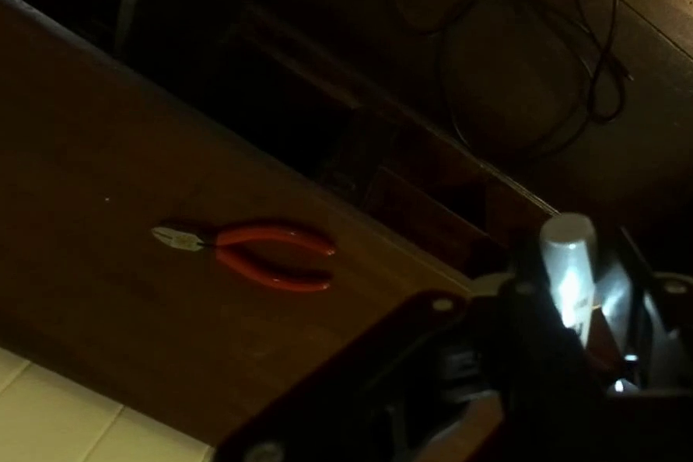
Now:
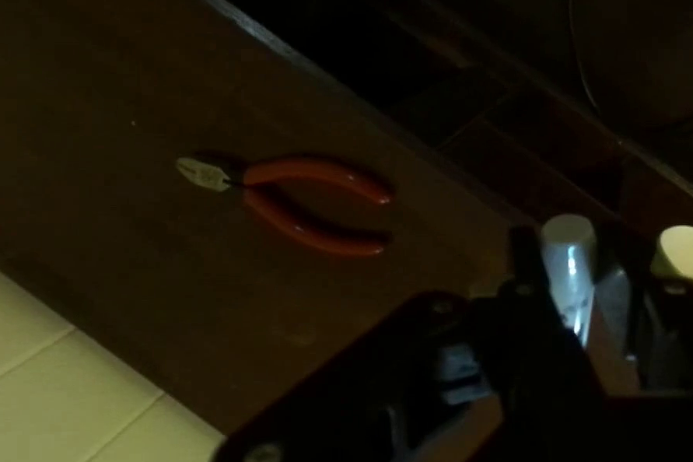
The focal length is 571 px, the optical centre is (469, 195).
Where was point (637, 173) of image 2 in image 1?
[495, 188]
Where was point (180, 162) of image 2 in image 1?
[157, 231]
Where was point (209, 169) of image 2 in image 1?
[184, 235]
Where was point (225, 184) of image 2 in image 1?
[199, 246]
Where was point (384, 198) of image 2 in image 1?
[330, 250]
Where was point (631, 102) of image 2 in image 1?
[489, 135]
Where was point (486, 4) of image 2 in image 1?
[372, 58]
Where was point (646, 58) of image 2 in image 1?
[499, 104]
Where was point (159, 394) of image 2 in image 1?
[120, 411]
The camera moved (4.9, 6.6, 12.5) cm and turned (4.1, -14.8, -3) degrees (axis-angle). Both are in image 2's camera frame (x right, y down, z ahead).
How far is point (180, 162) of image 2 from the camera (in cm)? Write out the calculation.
Match in image 1: (157, 231)
Lens distortion: small
Without the rotation = (157, 231) rotated by (-4.1, 14.8, 3) degrees = (325, 256)
Shift in x = 325 - 180 = 145 px
Pixels from centre = 325 - 469 = -144 px
Depth = (focal length × move right - pixels from centre × move ahead) / shift = (571 × 4.9 - (-144) × 12.5) / 145 = (2797.9 - (-1800)) / 145 = 4597.9 / 145 = 31.7 cm
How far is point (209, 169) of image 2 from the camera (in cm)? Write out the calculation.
Match in image 1: (184, 235)
Lens distortion: small
Without the rotation = (184, 235) rotated by (-4.1, 14.8, 3) degrees = (347, 261)
Shift in x = 347 - 209 = 138 px
Pixels from centre = 347 - 469 = -122 px
Depth = (focal length × move right - pixels from centre × move ahead) / shift = (571 × 4.9 - (-122) × 12.5) / 138 = (2797.9 - (-1525)) / 138 = 4322.9 / 138 = 31.3 cm
